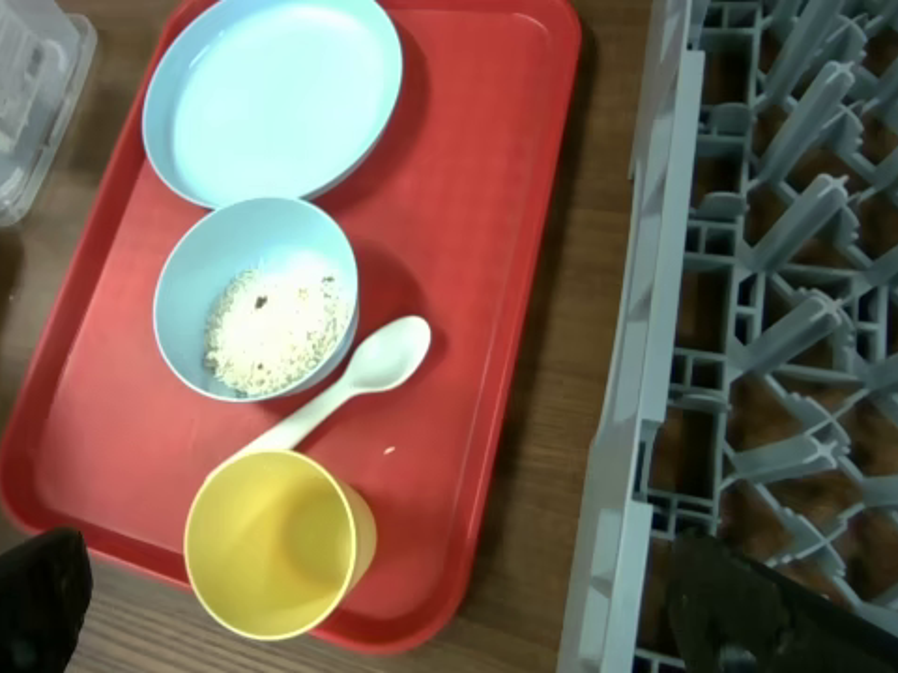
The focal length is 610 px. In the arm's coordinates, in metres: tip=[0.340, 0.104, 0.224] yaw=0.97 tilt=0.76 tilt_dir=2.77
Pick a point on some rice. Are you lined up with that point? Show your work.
Rice: pixel (281, 311)
Spot straight below the gripper: (470, 540)
Error right in the picture: about -0.106 m
Error up in the picture: about 0.126 m
Picture right, in the arm's axes = (cos(yaw), sin(yaw)) = (cos(0.97), sin(0.97)) = (0.565, 0.825)
Picture up, in the arm's axes = (-sin(yaw), cos(yaw)) = (-0.825, 0.565)
Move = error right * picture right + error up * picture up = -0.106 * (0.565, 0.825) + 0.126 * (-0.825, 0.565) = (-0.164, -0.016) m
Goal = tip + move = (0.340, 0.104) + (-0.164, -0.016) = (0.176, 0.088) m
Length of the move = sqrt((-0.164)^2 + (-0.016)^2) = 0.165 m
Lined up (within 0.02 m)? 0.165 >= 0.02, so no
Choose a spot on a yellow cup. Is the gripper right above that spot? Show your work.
Yellow cup: pixel (281, 524)
Spot straight below the gripper: (470, 540)
Error right in the picture: about -0.099 m
Error up in the picture: about 0.006 m
Picture right, in the arm's axes = (cos(yaw), sin(yaw)) = (cos(0.97), sin(0.97)) = (0.565, 0.825)
Picture up, in the arm's axes = (-sin(yaw), cos(yaw)) = (-0.825, 0.565)
Move = error right * picture right + error up * picture up = -0.099 * (0.565, 0.825) + 0.006 * (-0.825, 0.565) = (-0.061, -0.078) m
Goal = tip + move = (0.340, 0.104) + (-0.061, -0.078) = (0.279, 0.026) m
Length of the move = sqrt((-0.061)^2 + (-0.078)^2) = 0.099 m
Lined up (within 0.02 m)? 0.099 >= 0.02, so no
